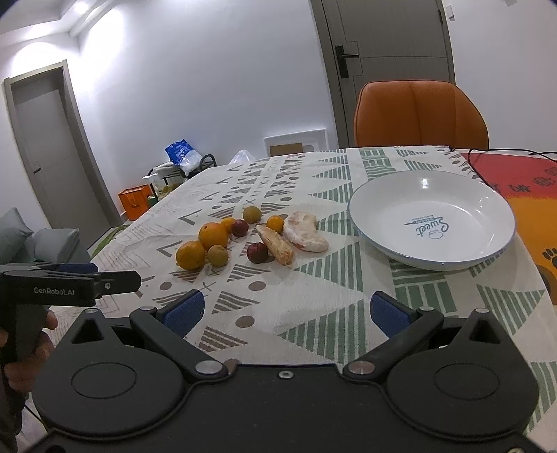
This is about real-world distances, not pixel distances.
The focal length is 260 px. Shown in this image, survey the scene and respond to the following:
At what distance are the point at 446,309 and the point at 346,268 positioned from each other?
113 mm

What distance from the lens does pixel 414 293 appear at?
0.216m

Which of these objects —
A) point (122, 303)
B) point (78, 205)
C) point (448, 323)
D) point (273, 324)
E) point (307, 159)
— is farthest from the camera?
point (78, 205)

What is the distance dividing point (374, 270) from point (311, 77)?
1.668m

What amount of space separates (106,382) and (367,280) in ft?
0.776

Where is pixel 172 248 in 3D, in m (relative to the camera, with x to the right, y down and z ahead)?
(-0.180, 0.029, 0.381)

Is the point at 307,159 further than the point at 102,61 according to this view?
No

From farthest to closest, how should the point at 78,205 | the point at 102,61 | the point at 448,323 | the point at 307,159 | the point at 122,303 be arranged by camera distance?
the point at 78,205 > the point at 102,61 > the point at 307,159 > the point at 122,303 > the point at 448,323

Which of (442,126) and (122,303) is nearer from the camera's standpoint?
(122,303)

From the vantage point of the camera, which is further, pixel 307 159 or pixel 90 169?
pixel 90 169

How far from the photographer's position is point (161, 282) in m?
0.307

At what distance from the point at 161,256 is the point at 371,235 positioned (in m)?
0.302

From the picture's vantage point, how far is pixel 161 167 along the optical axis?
6.349ft

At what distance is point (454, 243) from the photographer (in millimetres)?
249

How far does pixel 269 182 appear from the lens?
0.508 meters

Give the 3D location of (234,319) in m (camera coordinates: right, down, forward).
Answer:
(-0.050, 0.086, 0.235)

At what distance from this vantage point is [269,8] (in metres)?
1.284

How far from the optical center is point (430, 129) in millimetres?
735

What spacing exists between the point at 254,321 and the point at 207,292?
7.5cm

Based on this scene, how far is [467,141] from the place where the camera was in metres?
0.670

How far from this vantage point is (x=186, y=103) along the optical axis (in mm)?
1805

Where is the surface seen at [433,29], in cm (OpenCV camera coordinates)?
(96.6, -131.5, 110.4)

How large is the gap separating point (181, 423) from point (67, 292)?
0.166m
